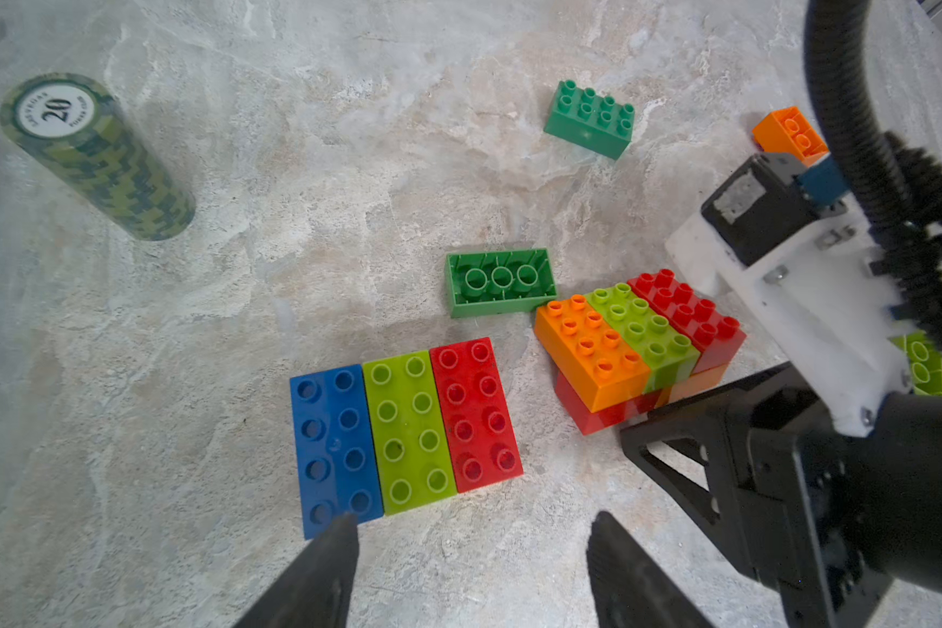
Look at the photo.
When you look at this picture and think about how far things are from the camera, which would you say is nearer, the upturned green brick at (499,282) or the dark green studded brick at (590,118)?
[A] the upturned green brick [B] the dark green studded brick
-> [A] the upturned green brick
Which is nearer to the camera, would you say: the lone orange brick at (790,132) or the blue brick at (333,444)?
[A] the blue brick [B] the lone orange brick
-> [A] the blue brick
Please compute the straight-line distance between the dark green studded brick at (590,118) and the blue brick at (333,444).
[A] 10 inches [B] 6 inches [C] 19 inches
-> [A] 10 inches
